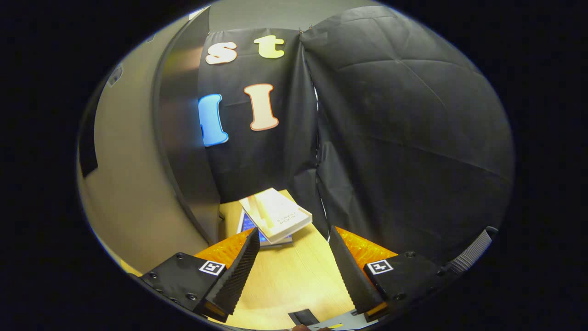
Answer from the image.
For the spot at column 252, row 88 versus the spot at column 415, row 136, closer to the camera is the spot at column 415, row 136.
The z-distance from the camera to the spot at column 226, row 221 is 56 centimetres.
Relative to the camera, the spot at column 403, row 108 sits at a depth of 34 centimetres.
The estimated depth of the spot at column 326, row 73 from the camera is 59 centimetres.
